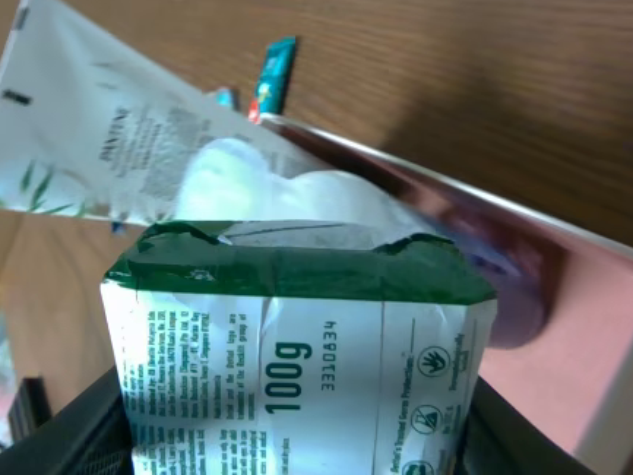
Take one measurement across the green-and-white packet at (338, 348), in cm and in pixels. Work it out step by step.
Real size ≈ 5.0 cm
Edges: (114, 348), (483, 348)
Size in the image = 483 - 114 = 369 px
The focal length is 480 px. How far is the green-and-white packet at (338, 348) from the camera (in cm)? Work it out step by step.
Depth = focal length × real size / size in the image = 480 × 5.0 / 369 = 6.5 cm
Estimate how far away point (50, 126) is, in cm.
16.6
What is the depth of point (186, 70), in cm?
53.7
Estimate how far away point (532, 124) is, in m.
0.241
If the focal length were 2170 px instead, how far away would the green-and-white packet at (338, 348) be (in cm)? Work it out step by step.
Depth = focal length × real size / size in the image = 2170 × 5.0 / 369 = 29.4 cm
